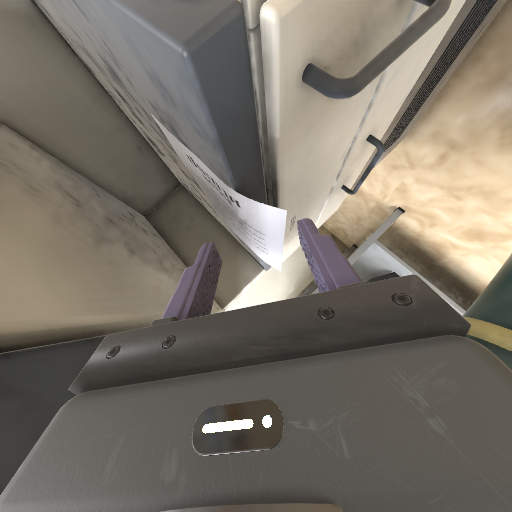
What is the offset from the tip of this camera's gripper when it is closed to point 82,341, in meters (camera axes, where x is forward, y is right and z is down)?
(0.030, -0.161, 0.090)

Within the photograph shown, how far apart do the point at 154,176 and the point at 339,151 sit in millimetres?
566

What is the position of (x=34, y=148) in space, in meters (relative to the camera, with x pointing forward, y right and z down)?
(0.380, -0.426, -0.207)

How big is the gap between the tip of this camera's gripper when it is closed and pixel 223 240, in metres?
0.507

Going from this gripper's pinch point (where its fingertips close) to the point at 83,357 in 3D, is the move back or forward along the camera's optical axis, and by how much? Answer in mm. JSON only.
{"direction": "forward", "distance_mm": 19}

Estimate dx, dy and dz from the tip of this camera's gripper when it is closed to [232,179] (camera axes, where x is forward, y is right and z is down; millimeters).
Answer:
(28, -22, -59)

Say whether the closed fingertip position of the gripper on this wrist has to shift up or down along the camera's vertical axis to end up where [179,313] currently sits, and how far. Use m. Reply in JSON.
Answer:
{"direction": "down", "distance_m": 0.038}

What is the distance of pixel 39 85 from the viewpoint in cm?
34.4

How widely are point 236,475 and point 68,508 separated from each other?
3.3 centimetres

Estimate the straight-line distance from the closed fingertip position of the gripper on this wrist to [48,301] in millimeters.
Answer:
177

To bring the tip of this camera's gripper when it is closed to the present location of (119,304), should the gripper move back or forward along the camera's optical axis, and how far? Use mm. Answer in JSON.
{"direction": "forward", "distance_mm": 78}

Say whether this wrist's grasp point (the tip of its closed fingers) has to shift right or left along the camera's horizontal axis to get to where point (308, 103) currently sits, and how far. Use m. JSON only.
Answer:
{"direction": "right", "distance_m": 0.039}

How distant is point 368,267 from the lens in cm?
115.1

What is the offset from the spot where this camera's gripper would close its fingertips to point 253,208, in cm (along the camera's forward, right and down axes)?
(5.6, -0.4, -3.9)

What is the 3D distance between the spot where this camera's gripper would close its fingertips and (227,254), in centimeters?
48.9

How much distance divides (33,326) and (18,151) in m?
0.359

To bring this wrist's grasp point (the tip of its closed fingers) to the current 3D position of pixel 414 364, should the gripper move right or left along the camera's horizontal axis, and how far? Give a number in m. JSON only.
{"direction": "right", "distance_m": 0.032}

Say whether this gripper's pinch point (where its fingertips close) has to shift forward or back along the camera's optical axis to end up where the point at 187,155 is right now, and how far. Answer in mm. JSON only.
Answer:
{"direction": "forward", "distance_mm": 89}

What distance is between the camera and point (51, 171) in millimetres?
362

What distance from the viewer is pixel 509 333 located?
0.657 ft
